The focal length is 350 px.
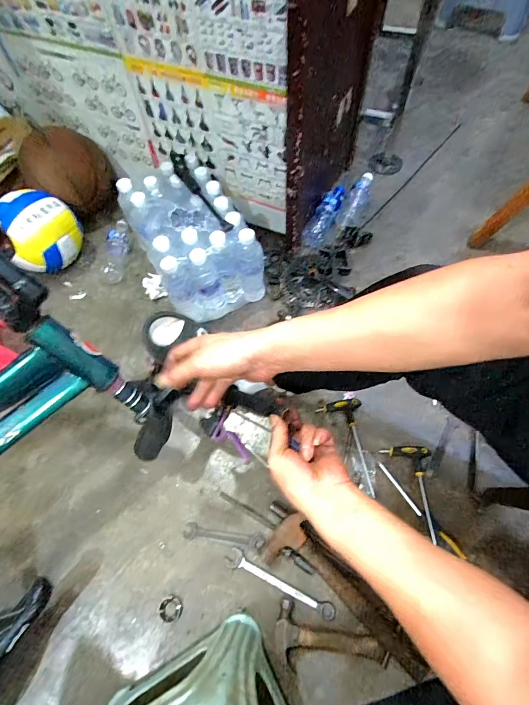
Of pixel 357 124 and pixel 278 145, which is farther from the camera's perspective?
pixel 357 124

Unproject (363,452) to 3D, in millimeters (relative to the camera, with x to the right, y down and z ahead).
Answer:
(213, 214, 745)

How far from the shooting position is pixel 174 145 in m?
0.900

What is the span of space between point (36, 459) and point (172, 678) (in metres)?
0.520

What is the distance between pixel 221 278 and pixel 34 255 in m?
0.505

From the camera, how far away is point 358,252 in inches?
38.24

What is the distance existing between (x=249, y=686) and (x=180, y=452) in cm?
41.2

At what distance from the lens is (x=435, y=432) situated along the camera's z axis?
29.67 inches

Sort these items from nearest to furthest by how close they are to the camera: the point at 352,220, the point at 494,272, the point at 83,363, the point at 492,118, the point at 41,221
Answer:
the point at 494,272 < the point at 83,363 < the point at 41,221 < the point at 352,220 < the point at 492,118

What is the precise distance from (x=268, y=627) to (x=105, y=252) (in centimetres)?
102.1

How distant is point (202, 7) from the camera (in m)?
0.607

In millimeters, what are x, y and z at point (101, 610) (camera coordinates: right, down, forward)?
(-305, 483, 648)

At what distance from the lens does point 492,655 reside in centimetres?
24.6

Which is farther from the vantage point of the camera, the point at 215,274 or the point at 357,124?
the point at 357,124

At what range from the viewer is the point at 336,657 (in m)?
0.611

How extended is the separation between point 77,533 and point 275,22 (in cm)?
100.7

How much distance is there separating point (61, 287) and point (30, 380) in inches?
23.36

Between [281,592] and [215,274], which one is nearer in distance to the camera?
[281,592]

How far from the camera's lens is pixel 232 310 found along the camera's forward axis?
3.002 ft

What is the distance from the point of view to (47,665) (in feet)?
2.029

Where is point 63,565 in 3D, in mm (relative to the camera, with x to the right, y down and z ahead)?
(-395, 419, 680)

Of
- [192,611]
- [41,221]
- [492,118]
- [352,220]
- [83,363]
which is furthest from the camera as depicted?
[492,118]

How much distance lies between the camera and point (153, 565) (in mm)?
676
